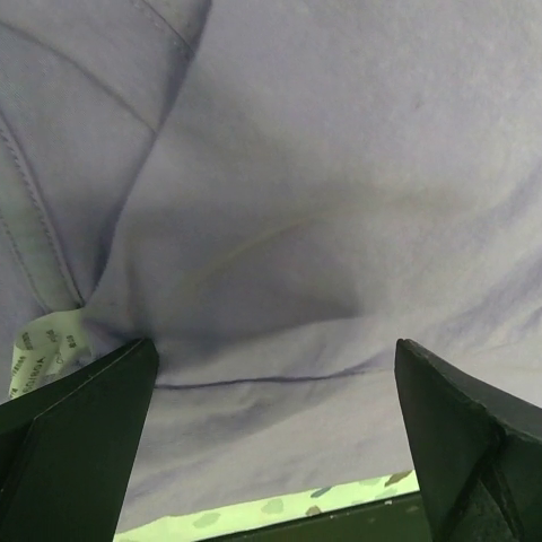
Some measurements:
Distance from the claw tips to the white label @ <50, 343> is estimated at 6.9 cm.
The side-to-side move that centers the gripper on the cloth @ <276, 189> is 0.2 cm to the right.
